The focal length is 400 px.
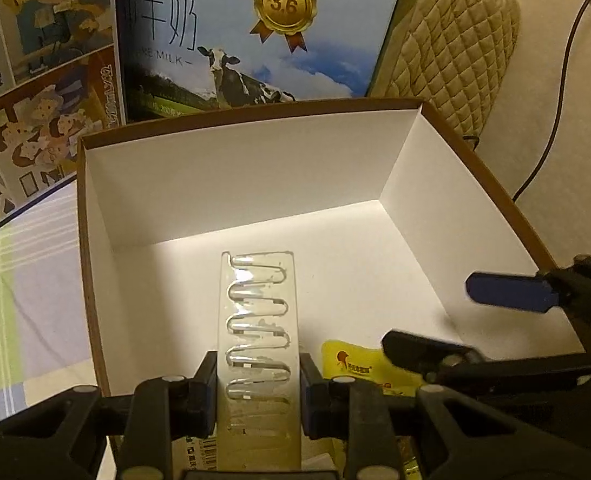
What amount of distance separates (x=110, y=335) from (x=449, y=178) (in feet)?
0.811

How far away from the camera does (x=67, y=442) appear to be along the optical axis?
61 mm

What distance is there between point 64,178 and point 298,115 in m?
0.218

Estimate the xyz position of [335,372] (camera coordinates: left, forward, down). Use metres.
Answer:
(-0.027, 0.255, 0.086)

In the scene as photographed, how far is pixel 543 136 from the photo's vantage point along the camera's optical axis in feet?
1.974

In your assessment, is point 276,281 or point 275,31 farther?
point 275,31

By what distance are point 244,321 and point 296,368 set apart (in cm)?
2.4

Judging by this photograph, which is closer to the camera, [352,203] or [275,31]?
[275,31]

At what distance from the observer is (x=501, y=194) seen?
244mm

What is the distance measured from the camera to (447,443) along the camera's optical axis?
6.7 cm

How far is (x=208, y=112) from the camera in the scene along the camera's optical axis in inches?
8.96

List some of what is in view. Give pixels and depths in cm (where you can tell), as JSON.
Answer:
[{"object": "clear plastic blister pack", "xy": [258, 332]}, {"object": "white-lined cardboard box", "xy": [242, 186], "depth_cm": 28.7}]

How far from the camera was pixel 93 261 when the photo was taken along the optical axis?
171mm

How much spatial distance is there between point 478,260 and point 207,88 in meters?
0.255

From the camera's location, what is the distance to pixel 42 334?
242 millimetres

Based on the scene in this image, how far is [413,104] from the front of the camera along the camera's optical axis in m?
0.287

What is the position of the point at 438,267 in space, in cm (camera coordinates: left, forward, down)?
(-11.8, 31.7, 2.1)

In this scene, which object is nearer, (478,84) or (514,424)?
(514,424)
